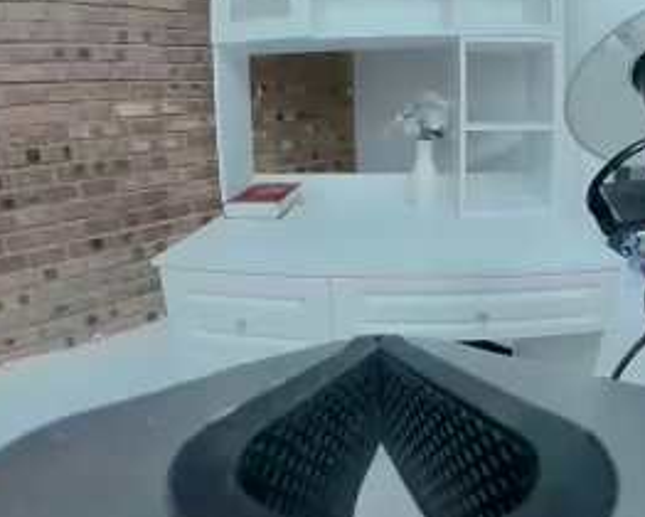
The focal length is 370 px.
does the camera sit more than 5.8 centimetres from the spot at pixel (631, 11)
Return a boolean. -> True
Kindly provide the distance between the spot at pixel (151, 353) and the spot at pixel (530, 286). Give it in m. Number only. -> 1.083
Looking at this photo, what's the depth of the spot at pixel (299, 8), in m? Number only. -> 0.830
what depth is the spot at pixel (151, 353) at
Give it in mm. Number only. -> 1174
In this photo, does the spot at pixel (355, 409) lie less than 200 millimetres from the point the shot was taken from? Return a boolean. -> True
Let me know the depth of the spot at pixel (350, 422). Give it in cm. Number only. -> 10.3
